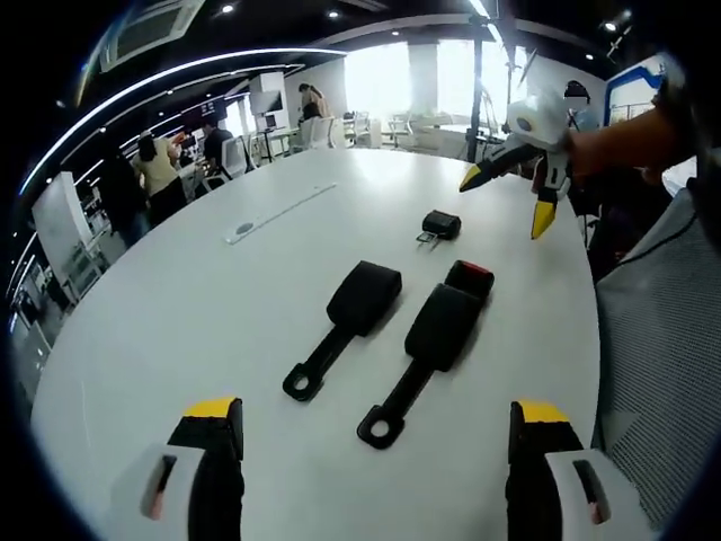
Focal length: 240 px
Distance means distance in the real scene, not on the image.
What's the length of the vector from the point at column 411, row 102 to the point at column 269, row 250? No need to be exact.
409 centimetres
What's the z-distance of the point at column 292, row 422 from the camera? No need to be exact.
16 centimetres
If I'm looking through this camera, how far away is the point at column 269, row 250? No need to be exact.
34 centimetres
distance from camera to the point at column 545, row 158? No need to be exact.
21 centimetres
How far is the point at column 398, row 89 from where the picture was taken? No need to be exact.
296 centimetres
i need the depth for the point at column 522, row 216
No need to be exact.
38 centimetres
Is the point at column 380, row 282 more remote from the camera than the point at column 411, row 102? Yes or no?
no
